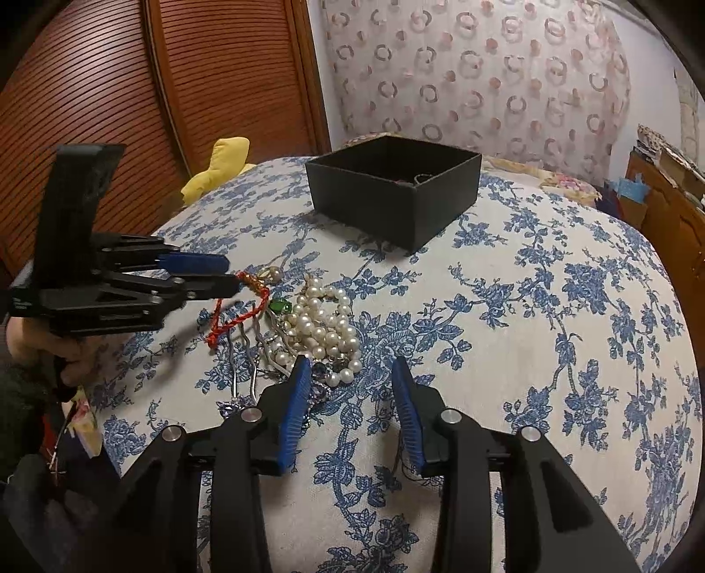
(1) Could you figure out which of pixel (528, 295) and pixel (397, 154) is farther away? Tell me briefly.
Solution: Pixel (397, 154) is further away.
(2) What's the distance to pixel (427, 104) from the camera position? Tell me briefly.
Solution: Looks like 157.8 centimeters.
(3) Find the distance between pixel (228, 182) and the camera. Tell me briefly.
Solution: Estimated at 42.4 centimeters.
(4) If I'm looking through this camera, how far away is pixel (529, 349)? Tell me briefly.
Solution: Roughly 13.7 centimeters from the viewpoint.
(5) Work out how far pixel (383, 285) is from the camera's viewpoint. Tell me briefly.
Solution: That's 19.1 centimeters.
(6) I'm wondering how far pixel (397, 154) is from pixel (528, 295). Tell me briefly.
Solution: It's about 22.7 centimeters.
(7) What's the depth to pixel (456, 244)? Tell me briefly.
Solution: Approximately 21.3 centimeters.
